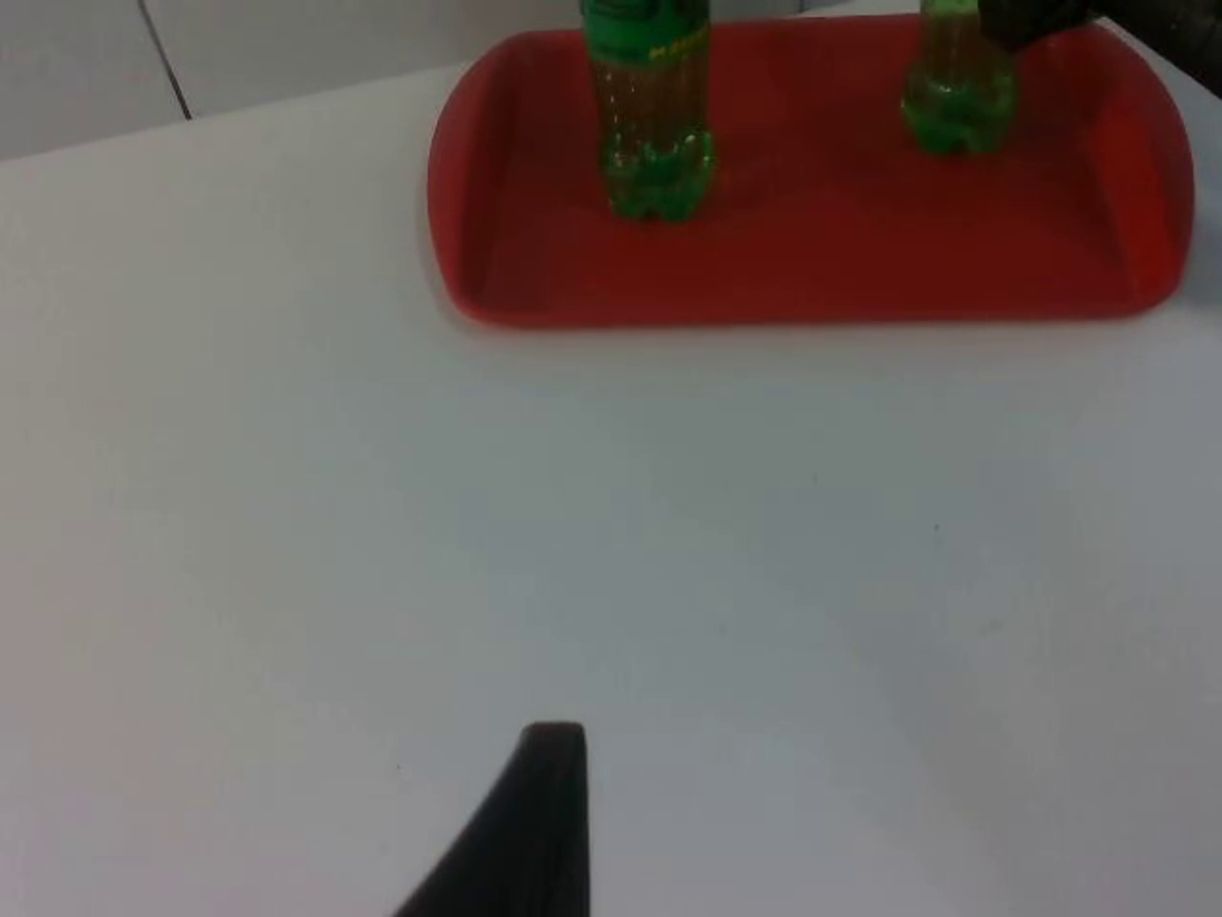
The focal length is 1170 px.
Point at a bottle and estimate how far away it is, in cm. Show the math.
Position in the image: (646, 46)
Endpoints: (598, 111), (707, 106)
Size in the image = sqrt((707 - 598)**2 + (111 - 106)**2) = 109 px
Real size ~ 5.4 cm
Depth = focal length * real size / size in the image = 1170 * 5.4 / 109 = 58.0 cm
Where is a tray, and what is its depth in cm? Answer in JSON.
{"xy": [829, 220], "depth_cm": 60.4}
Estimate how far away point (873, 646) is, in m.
0.448
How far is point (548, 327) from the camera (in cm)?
57.1
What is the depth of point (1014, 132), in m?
0.636
